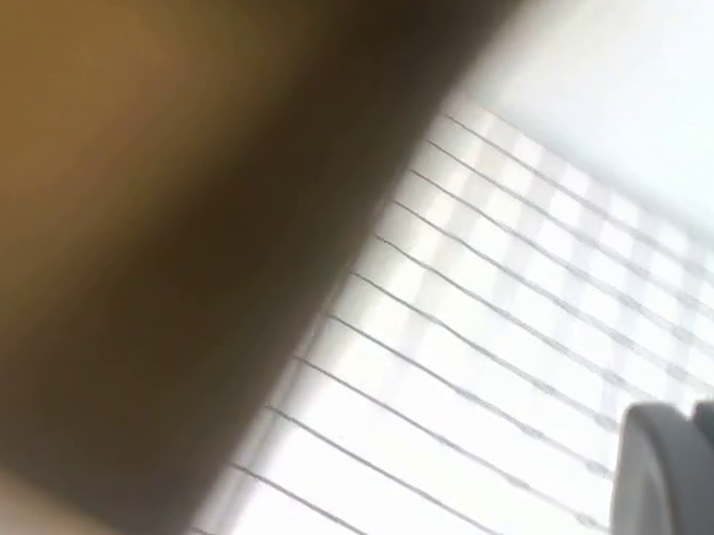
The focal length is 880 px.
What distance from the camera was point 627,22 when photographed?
62.9cm

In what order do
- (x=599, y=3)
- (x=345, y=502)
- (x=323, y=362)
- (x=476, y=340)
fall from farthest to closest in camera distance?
(x=599, y=3), (x=476, y=340), (x=323, y=362), (x=345, y=502)

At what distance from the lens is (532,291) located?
2.010 ft

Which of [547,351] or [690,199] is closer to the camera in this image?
[547,351]

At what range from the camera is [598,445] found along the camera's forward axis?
55.3cm

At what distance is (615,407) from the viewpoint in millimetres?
578

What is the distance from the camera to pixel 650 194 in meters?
0.716

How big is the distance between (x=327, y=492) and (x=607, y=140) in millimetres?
386

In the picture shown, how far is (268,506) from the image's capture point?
442 millimetres

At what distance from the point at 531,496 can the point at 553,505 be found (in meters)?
0.015

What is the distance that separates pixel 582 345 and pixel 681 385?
79 millimetres

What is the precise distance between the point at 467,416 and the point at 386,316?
7.9cm

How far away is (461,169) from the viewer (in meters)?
0.659

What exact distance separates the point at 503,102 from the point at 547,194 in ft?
0.274

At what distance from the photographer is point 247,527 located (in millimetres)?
431

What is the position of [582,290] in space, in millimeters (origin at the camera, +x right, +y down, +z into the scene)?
(162, 16, 634)

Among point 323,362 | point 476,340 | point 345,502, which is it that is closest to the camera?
point 345,502

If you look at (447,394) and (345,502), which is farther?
(447,394)

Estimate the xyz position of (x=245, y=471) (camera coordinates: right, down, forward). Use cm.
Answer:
(-5.8, 10.5, 44.9)

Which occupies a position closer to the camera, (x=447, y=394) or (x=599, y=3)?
(x=447, y=394)

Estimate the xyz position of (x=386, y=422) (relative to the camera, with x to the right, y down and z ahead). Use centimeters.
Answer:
(1.7, 8.9, 49.9)

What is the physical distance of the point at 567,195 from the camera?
69.2cm

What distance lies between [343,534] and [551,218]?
1.048 feet
